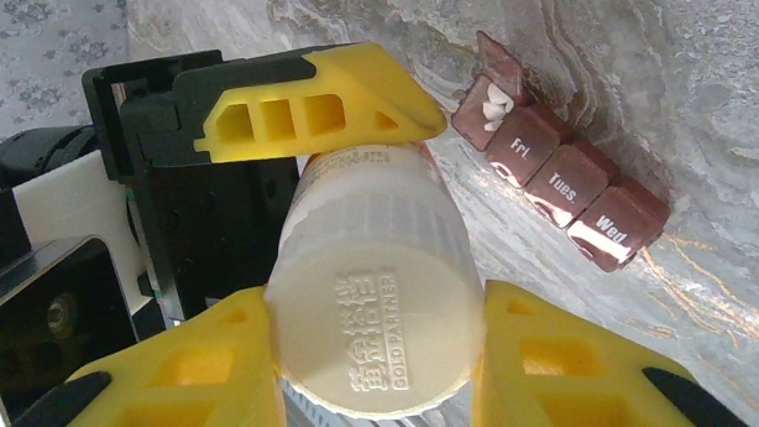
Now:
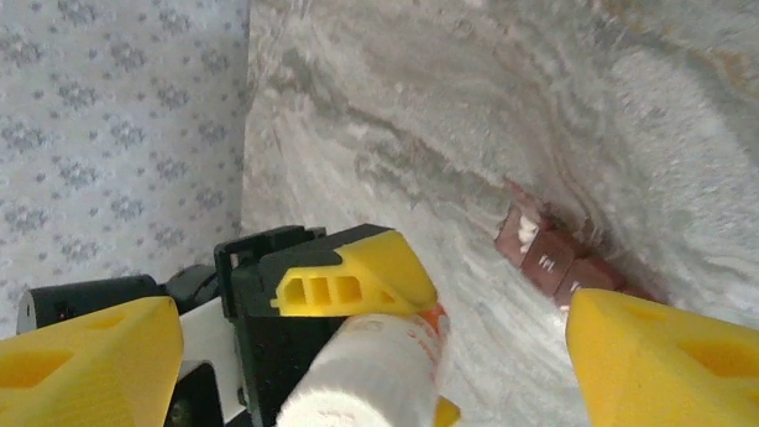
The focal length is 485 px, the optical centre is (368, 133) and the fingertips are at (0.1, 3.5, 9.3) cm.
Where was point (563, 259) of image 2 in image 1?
[543, 143]
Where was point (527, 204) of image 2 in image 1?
[506, 70]
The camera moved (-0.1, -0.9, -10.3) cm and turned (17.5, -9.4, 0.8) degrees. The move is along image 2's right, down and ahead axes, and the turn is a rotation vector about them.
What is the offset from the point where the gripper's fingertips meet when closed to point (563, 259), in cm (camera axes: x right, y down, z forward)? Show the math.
In image 1: (543, 143)
Lens distortion: small
With the camera's turn undone = (543, 143) rotated by (-17.5, 9.4, -0.8) degrees = (655, 301)
Shift in x = 655 - 563 = 92 px
Pixels from centre = 655 - 368 = 287 px
Depth = (focal length * move right - pixels from centre * move ahead) / shift = (485 * (-0.1) - 287 * (-10.3)) / 92 = (-48.5 - (-2956.1)) / 92 = 2907.6 / 92 = 31.6 cm
Right of the camera = (x - centre x) * depth / focal length = (563 - 368) * 31.6 / 485 = 12.7 cm
Down from the camera = (y - centre y) * depth / focal length = (259 - 133) * 31.6 / 485 = 8.2 cm
From the fingertips = (right, down, depth) - fingertips = (12.7, 8.2, 31.6) - (0.1, 3.5, 9.3) = (12.6, 4.7, 22.3) cm
Between the fingers? no
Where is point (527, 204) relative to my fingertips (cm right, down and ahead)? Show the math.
In image 1: (506, 70)
Lens distortion: small
With the camera's turn undone = (506, 70) rotated by (-17.5, 9.4, -0.8) degrees = (599, 218)
Shift in x = 599 - 527 = 72 px
Pixels from centre = 599 - 368 = 231 px
Depth = (focal length * move right - pixels from centre * move ahead) / shift = (485 * (-0.1) - 231 * (-10.3)) / 72 = (-48.5 - (-2379.3)) / 72 = 2330.8 / 72 = 32.4 cm
Right of the camera = (x - centre x) * depth / focal length = (527 - 368) * 32.4 / 485 = 10.6 cm
Down from the camera = (y - centre y) * depth / focal length = (204 - 133) * 32.4 / 485 = 4.7 cm
From the fingertips = (right, down, depth) - fingertips = (10.6, 4.7, 32.4) - (0.1, 3.5, 9.3) = (10.5, 1.2, 23.1) cm
Between the fingers? no
